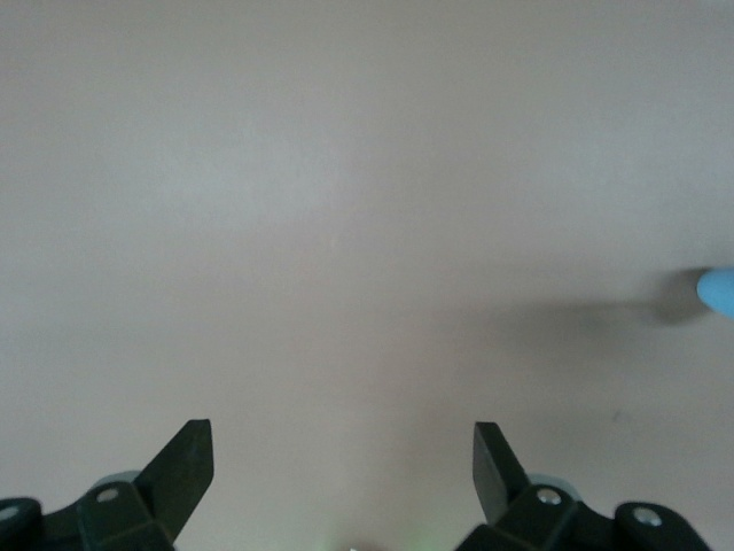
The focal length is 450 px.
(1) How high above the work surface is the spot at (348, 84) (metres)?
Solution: Its height is 0.000 m.
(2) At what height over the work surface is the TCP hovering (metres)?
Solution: I'd estimate 0.484 m.
